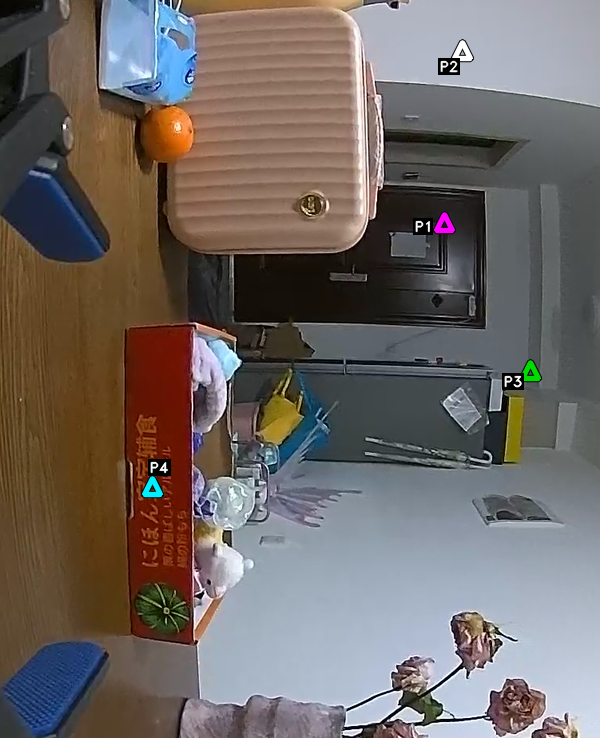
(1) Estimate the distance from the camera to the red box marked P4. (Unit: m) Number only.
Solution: 0.57
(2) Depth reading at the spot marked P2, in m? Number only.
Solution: 2.60
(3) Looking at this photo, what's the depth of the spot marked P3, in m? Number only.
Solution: 4.85
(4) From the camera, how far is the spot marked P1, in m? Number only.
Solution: 4.88
